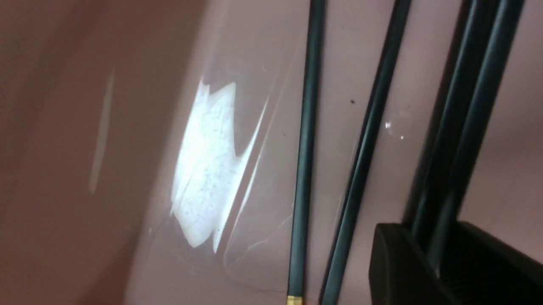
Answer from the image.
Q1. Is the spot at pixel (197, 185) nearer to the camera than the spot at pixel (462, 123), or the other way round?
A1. the spot at pixel (462, 123)

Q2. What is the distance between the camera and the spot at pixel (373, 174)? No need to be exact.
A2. 15cm

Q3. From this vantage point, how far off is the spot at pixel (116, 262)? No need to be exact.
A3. 16cm

